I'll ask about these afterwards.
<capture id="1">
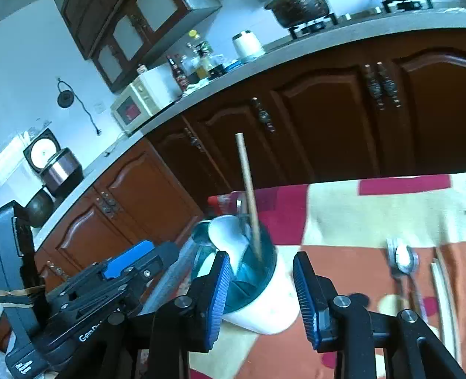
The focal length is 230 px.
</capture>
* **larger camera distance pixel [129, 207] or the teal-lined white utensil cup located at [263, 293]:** Pixel [129, 207]
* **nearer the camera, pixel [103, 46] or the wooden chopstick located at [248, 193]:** The wooden chopstick located at [248, 193]
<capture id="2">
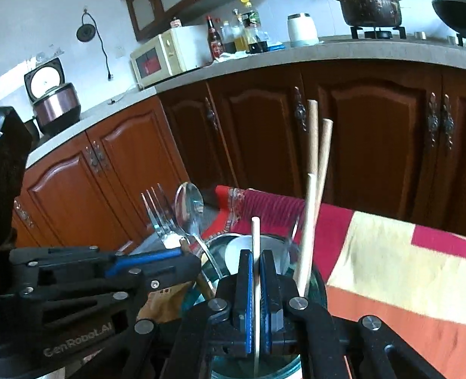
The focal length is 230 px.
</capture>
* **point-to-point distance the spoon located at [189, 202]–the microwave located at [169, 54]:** 1299 mm
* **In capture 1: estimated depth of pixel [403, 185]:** 277 mm
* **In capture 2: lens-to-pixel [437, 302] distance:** 179 mm
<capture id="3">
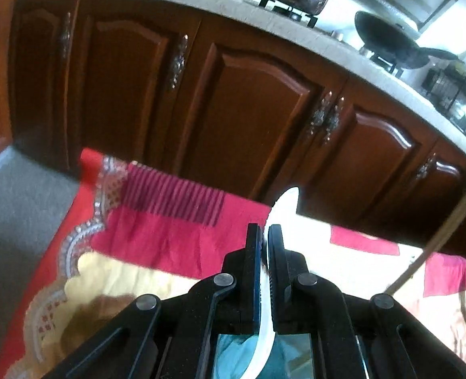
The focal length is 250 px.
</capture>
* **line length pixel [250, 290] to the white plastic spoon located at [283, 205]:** 88 mm
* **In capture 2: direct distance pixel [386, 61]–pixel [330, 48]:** 148 mm
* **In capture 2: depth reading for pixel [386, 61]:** 420 mm
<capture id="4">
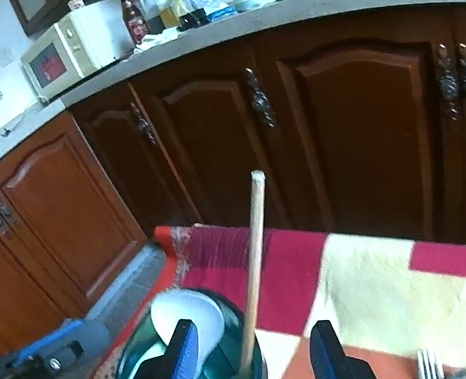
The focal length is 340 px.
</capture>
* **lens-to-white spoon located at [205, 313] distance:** 230 mm
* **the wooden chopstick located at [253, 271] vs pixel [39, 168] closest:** The wooden chopstick located at [253, 271]
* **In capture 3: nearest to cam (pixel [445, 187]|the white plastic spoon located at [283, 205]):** The white plastic spoon located at [283, 205]
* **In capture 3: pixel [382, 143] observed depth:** 639 mm
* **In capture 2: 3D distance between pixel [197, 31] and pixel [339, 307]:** 1460 mm
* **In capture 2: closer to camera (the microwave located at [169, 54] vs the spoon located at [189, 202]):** The spoon
